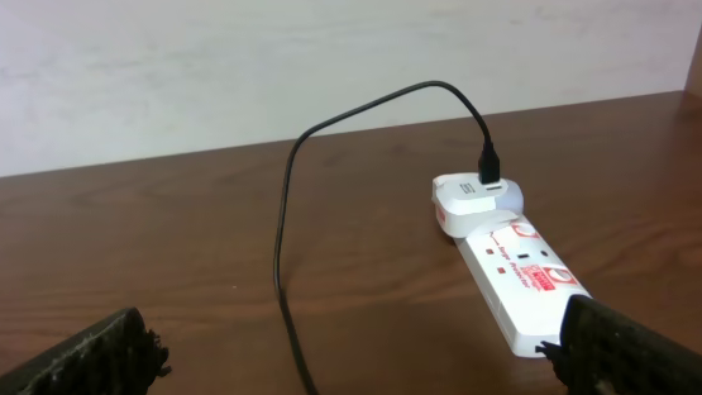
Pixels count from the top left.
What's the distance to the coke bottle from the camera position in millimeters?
I can't find the coke bottle in this picture.
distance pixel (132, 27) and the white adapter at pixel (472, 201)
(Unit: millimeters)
475 millimetres
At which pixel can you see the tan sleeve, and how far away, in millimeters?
No tan sleeve in view, so I can't say.
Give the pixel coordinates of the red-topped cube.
This photo doesn't show any red-topped cube.
